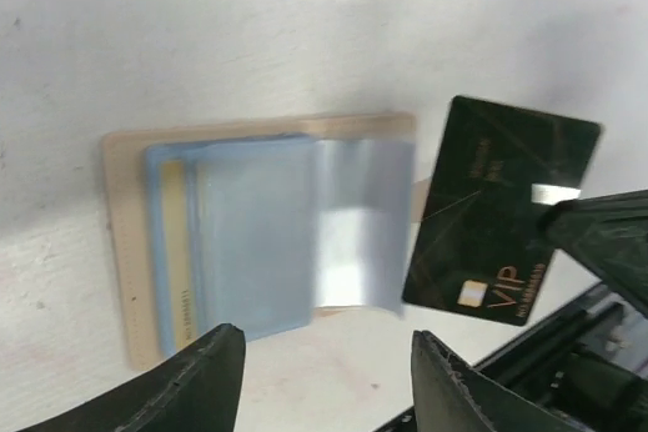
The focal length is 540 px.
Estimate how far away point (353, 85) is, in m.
0.258
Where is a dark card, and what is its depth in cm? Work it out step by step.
Position in the image: (516, 151)
Endpoints: (474, 316), (527, 110)
Size in pixels = √((527 - 474)² + (316 - 110)²) = 213 px
Real size ≈ 8.2 cm
Distance = focal length · real size / size in pixels = 540 · 8.2 / 213 = 20.8 cm
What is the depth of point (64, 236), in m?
0.204
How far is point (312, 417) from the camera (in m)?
0.325
